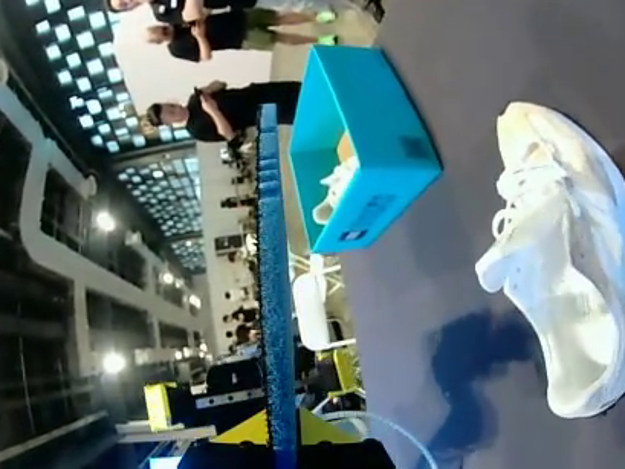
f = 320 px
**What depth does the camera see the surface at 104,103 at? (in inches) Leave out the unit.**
204.0

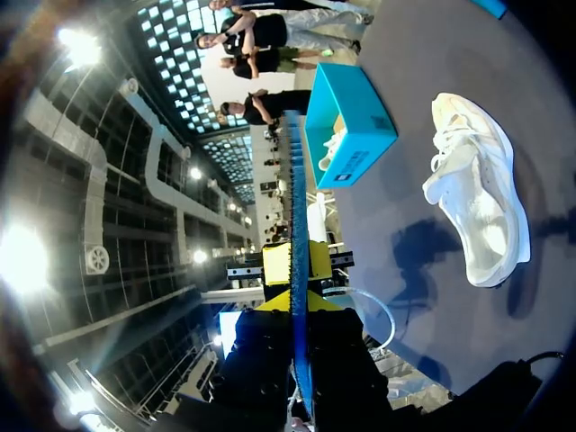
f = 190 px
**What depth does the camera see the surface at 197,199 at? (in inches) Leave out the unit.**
269.3

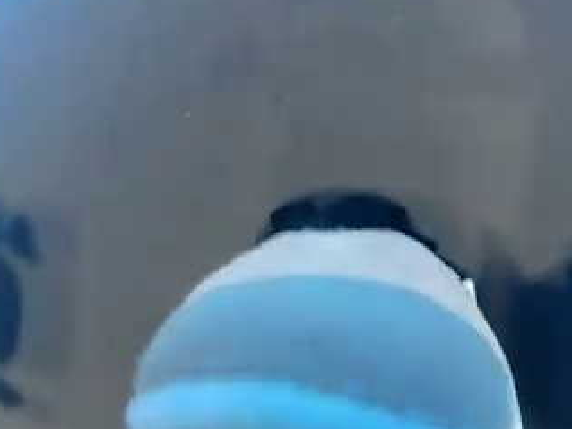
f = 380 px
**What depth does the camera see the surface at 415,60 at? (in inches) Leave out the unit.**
6.2

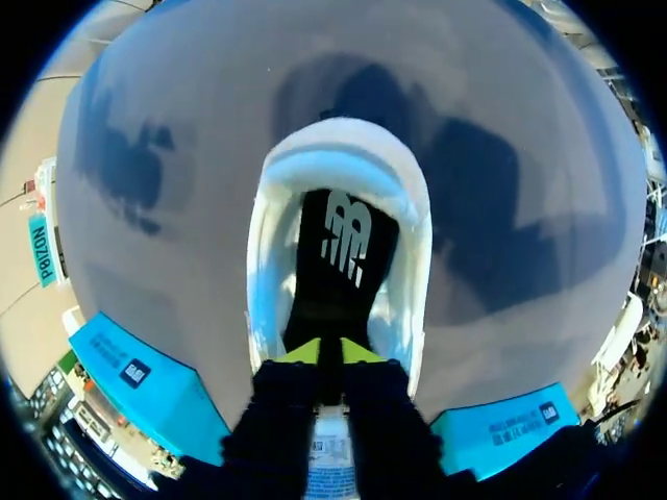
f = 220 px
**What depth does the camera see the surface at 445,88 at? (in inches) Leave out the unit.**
4.8

